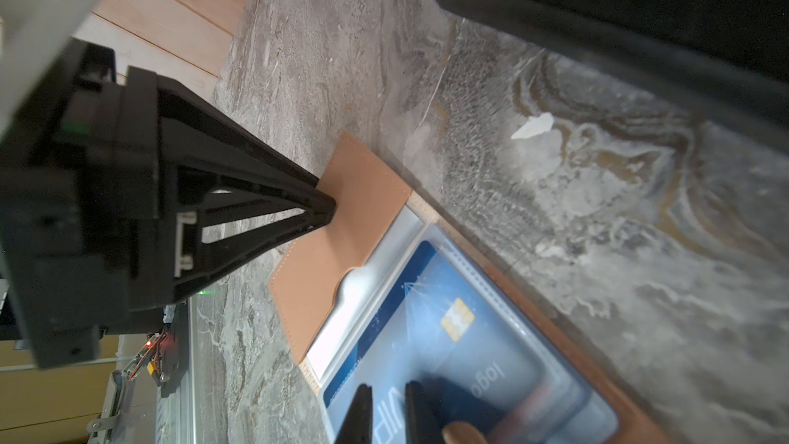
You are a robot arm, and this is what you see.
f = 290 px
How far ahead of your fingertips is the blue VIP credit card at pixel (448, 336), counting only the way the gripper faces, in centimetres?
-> 0.9 centimetres
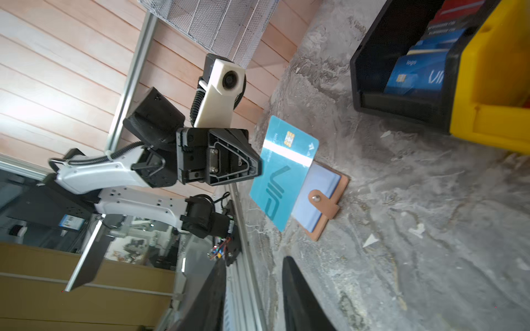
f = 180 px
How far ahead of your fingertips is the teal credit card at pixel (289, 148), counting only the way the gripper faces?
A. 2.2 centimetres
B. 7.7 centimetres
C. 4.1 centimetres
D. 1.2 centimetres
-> B.
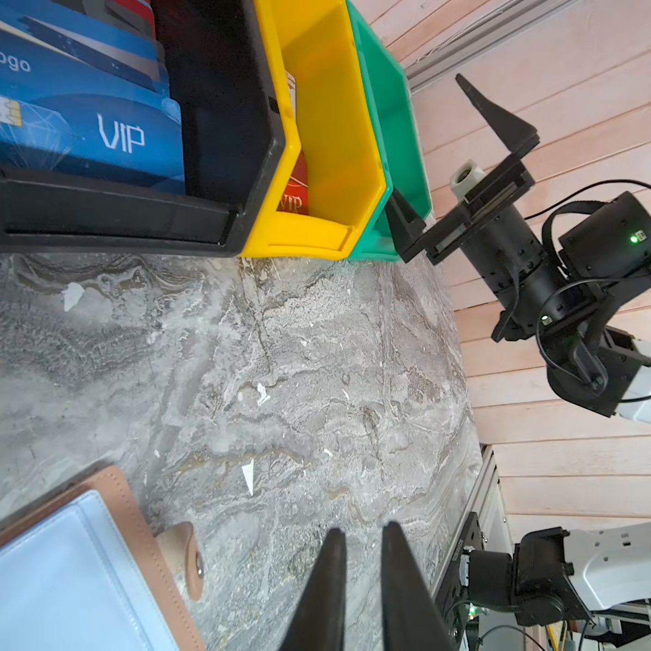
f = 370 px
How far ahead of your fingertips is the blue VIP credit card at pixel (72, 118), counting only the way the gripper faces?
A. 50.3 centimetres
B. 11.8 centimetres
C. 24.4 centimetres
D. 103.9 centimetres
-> B.
